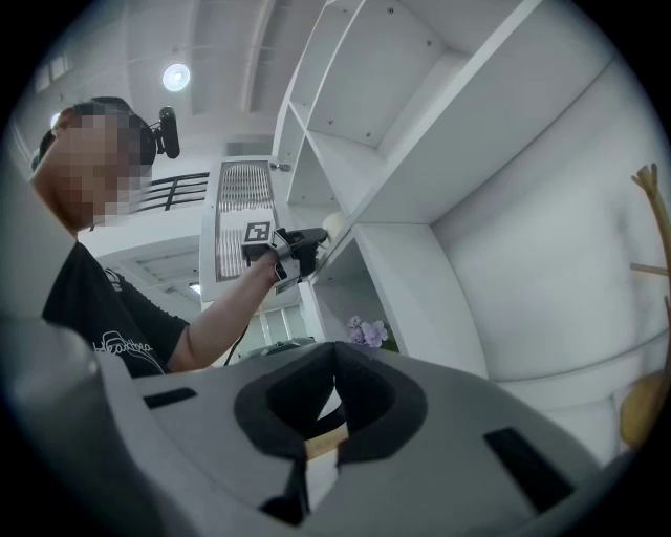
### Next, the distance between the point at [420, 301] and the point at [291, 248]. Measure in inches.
Around 10.6 in.

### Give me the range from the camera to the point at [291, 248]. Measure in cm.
About 33.5 cm.

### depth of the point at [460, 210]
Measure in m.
About 0.278 m from the camera.

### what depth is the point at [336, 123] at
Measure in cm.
It's about 33.4 cm away.

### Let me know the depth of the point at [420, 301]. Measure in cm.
Close to 22.5 cm.

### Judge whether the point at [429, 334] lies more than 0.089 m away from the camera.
Yes

